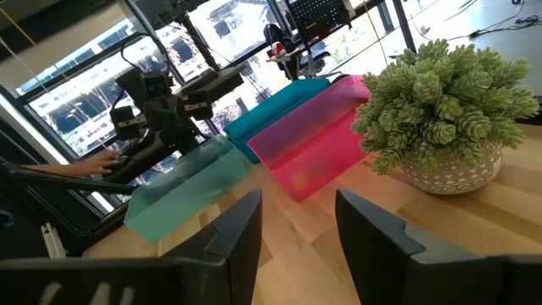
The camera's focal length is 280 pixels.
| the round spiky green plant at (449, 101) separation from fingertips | 17.9 centimeters |
